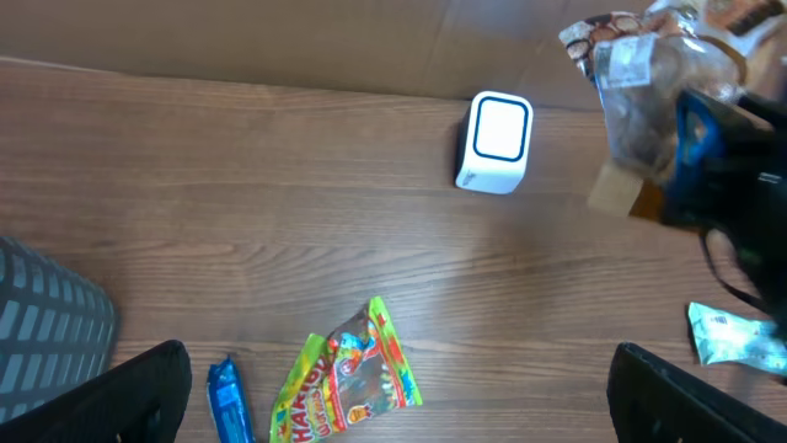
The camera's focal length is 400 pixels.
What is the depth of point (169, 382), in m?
0.082
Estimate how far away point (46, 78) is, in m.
0.561
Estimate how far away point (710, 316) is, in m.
0.571
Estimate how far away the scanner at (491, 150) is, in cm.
55.6
